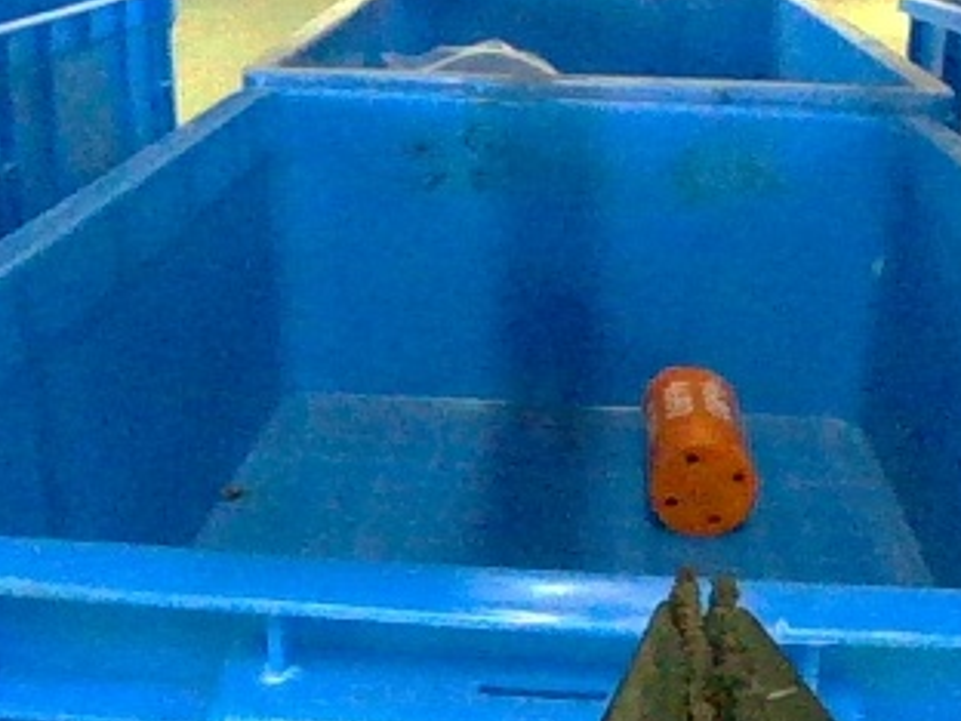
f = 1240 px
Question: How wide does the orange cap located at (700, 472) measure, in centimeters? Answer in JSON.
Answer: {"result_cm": 3.8}

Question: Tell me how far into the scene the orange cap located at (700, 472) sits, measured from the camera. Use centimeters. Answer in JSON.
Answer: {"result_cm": 50.1}

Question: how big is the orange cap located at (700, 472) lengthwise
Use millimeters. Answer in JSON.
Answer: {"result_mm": 73}

